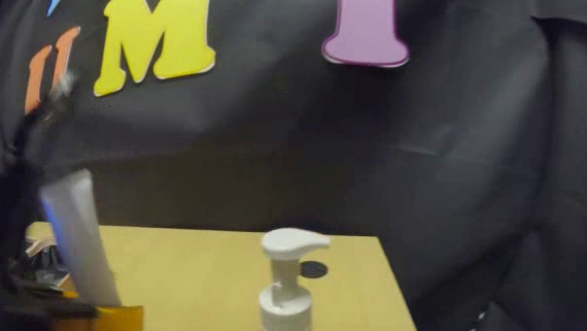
Guess how far the point at x=99, y=191 is from the lens.
(A) 0.07 metres (B) 0.31 metres (C) 0.14 metres (D) 0.69 metres
=> (D)
distance from the tube at x=79, y=236 to the point at x=96, y=109?
(A) 0.37 metres (B) 0.59 metres
=> (B)
What's the depth of the tube at x=79, y=236 in this frame?
(A) 0.41 metres (B) 0.05 metres (C) 0.20 metres (D) 0.10 metres
=> (C)
What's the range from the camera to the pump bottle at x=287, y=324?
(A) 0.11 metres (B) 0.23 metres
=> (B)
Quick one: depth of the point at x=171, y=53?
(A) 1.28 metres (B) 0.61 metres (C) 2.65 metres
=> (B)
Distance of the point at x=96, y=109 from the lens?
(A) 0.42 metres (B) 1.01 metres (C) 1.57 metres (D) 0.65 metres
=> (D)
Distance from camera: which is greater, the point at x=482, y=103 or the point at x=300, y=236?
(A) the point at x=482, y=103 (B) the point at x=300, y=236
=> (A)
Depth to the point at x=374, y=135, please.
(A) 0.63 metres (B) 0.29 metres (C) 0.42 metres
=> (A)
